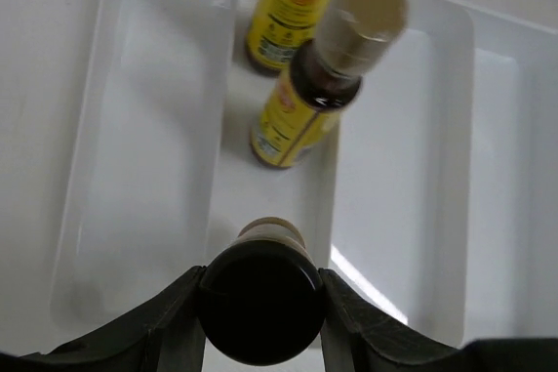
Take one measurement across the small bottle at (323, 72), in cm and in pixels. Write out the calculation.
Real size ≈ 3.4 cm
Edges: (295, 52), (356, 95)
Size in the image = √((356 − 295)² + (95 − 52)²) = 75 px
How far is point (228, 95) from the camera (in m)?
0.276
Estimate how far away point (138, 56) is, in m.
0.263
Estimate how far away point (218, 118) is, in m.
0.271
